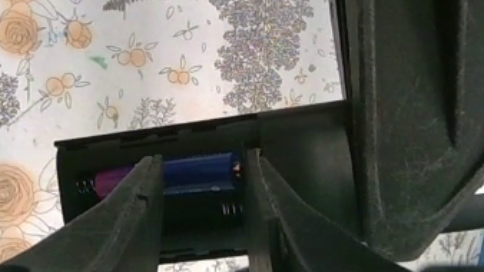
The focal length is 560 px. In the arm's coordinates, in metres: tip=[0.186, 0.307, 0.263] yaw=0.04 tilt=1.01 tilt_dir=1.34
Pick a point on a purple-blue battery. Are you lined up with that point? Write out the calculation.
Purple-blue battery: pixel (201, 173)
Spot straight below the gripper: (199, 166)
Error right in the image ≈ 0.001 m
Error up in the image ≈ -0.002 m
Image right, in the arm's axes = (cos(yaw), sin(yaw)) = (cos(0.04), sin(0.04)) = (0.999, 0.040)
Image up, in the arm's axes = (-sin(yaw), cos(yaw)) = (-0.040, 0.999)
Move = error right * image right + error up * image up = 0.001 * (0.999, 0.040) + (-0.002) * (-0.040, 0.999) = (0.001, -0.002) m
Target = tip + move = (0.186, 0.307) + (0.001, -0.002) = (0.187, 0.305) m
Length of the move = sqrt(0.001^2 + (-0.002)^2) = 0.002 m
Lined up (within 0.02 m)? 0.002 < 0.02, so yes
